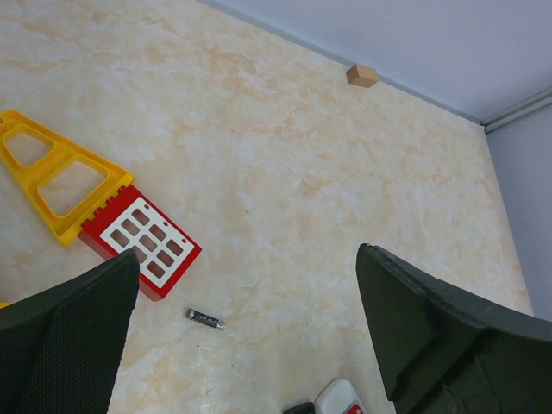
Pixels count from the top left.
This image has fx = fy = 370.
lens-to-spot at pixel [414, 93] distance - 80.6cm
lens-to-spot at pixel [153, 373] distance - 34.3cm
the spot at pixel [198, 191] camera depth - 42.8cm
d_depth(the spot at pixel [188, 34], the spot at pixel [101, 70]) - 8.5cm
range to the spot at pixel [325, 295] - 48.7cm
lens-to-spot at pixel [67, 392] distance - 8.8cm
